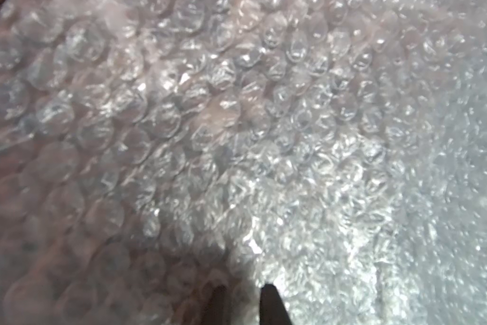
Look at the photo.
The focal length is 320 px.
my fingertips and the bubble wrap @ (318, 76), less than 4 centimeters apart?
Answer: no
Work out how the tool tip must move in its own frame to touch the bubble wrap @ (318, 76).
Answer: right by 2.7 centimeters; up by 4.9 centimeters; forward by 4.8 centimeters
